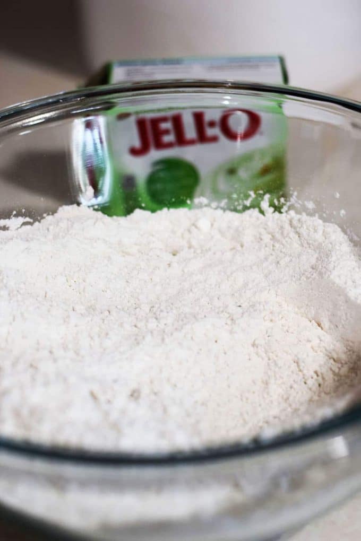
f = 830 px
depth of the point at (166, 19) 18.2 inches
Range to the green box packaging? 14.8 inches
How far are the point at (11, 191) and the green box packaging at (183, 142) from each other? 3.3 inches
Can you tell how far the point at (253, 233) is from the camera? 13.1 inches
